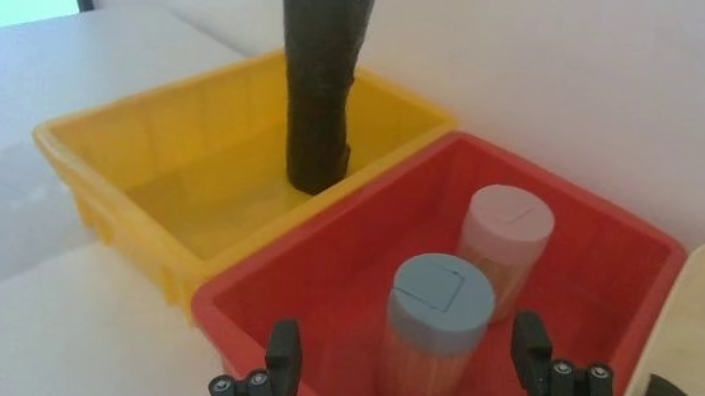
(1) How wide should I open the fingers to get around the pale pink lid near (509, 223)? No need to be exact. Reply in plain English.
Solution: To fit around the pale pink lid near (509, 223), the fingers should spread 46 millimetres.
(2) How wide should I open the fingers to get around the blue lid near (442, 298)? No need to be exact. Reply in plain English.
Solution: To fit around the blue lid near (442, 298), the fingers should spread 46 millimetres.
